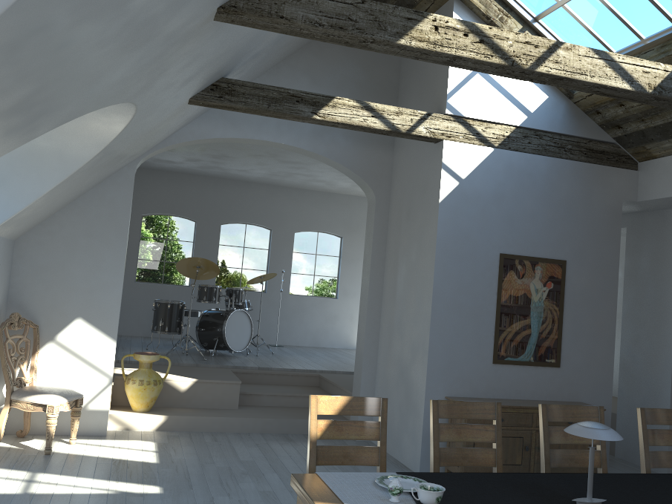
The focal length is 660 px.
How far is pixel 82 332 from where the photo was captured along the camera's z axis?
6382mm

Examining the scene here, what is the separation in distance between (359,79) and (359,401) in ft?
14.6

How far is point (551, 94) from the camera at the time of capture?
6.52 metres

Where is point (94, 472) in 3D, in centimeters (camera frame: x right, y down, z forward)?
(-191, 175, 524)

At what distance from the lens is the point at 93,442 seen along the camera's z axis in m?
6.13

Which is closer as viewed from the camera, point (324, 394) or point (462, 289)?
point (462, 289)

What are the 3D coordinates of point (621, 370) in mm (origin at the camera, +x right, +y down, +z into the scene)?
(3245, 1339, 7527)

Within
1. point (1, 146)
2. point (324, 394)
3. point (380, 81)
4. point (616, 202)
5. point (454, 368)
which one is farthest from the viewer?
point (324, 394)

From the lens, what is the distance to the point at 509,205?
635 centimetres

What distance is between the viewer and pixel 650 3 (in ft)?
17.6

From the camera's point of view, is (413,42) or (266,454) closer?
(413,42)

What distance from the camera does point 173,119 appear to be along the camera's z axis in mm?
5895

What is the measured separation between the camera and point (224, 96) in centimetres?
560

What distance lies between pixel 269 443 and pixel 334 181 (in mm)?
5577

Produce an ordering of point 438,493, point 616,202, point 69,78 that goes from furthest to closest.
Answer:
point 616,202, point 69,78, point 438,493

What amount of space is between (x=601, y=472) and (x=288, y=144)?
4.40 meters

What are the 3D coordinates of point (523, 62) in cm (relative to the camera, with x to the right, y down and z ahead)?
(119, -120, 417)

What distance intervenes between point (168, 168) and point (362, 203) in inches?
146

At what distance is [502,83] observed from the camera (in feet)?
20.9

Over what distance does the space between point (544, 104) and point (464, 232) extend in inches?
61.7

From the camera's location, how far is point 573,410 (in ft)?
13.9

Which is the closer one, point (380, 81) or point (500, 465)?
point (500, 465)

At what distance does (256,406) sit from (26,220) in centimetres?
344
